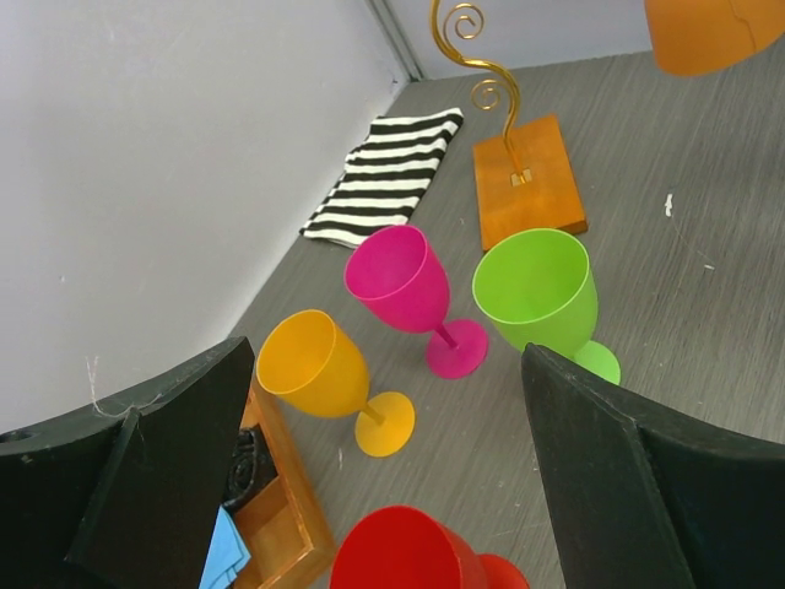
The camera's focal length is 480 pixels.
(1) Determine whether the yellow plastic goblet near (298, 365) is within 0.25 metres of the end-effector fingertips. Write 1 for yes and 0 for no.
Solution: 0
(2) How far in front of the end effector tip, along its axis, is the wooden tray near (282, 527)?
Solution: Around 5 centimetres to go.
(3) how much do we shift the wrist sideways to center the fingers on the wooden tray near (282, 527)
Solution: That's 12 centimetres to the left.
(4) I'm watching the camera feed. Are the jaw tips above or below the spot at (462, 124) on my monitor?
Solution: In the image, the jaw tips are below the spot at (462, 124).
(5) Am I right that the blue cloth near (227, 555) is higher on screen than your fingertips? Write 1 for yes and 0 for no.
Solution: 0.
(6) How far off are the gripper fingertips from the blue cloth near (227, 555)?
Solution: 41 centimetres in a straight line.
